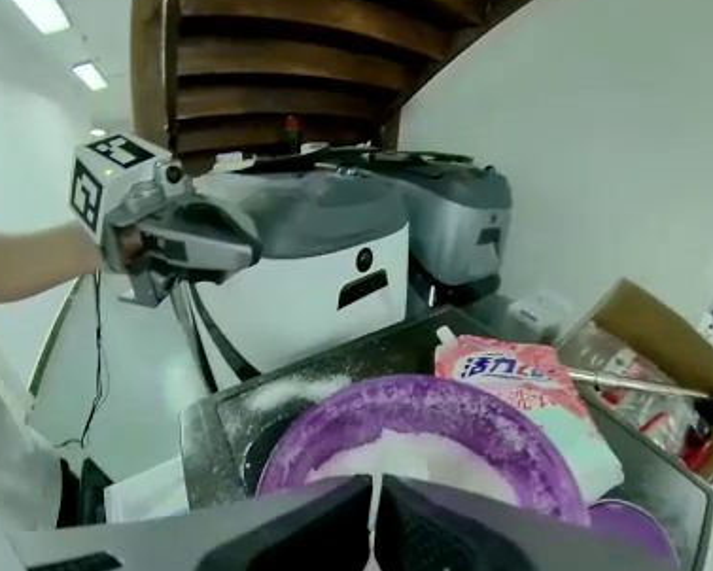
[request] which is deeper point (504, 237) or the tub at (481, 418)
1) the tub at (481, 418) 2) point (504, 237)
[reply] 2
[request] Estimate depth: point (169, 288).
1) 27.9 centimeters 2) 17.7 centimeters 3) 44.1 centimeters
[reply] 1
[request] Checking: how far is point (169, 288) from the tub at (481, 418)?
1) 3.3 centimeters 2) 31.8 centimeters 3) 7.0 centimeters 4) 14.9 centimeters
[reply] 2
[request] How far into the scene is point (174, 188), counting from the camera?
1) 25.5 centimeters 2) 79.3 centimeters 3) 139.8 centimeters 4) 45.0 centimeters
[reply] 1
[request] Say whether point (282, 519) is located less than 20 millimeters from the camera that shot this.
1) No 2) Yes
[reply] 1
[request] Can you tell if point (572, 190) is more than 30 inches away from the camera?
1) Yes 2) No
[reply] 1
